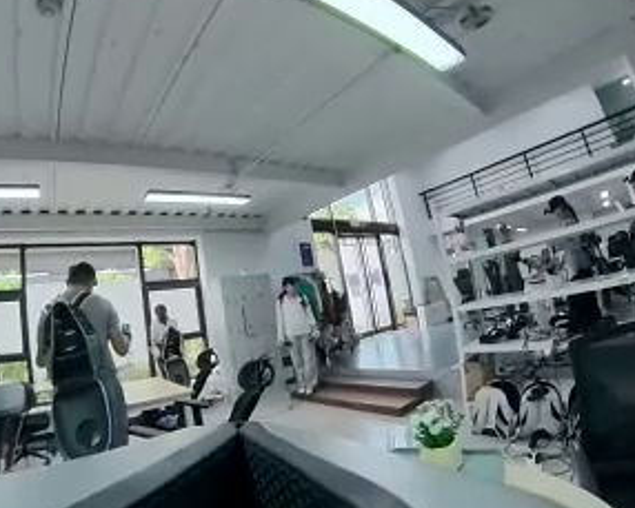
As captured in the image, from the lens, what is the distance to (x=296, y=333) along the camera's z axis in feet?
14.284

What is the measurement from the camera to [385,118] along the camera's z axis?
10.560 feet

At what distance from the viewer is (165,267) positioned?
4.652 meters

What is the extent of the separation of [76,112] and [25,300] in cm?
296.8

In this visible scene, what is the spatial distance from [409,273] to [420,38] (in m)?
5.467

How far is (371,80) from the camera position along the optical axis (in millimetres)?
2576

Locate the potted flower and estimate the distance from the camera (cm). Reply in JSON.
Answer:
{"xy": [436, 429], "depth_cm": 81.5}

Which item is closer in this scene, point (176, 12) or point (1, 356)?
point (176, 12)

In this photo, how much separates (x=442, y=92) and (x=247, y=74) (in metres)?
1.581

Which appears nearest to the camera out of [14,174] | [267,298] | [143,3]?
[143,3]

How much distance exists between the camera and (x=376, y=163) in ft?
13.643

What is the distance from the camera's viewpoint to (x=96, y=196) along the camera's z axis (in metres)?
3.406

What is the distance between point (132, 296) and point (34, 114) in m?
3.096

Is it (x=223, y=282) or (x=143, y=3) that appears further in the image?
(x=223, y=282)

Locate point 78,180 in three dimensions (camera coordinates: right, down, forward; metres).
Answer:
(-2.499, -0.820, 2.945)

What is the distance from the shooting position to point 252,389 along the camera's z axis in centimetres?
159.7

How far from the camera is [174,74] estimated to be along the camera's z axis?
1.969 meters

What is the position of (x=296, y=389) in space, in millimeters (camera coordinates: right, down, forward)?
(-244, 1870, 4454)
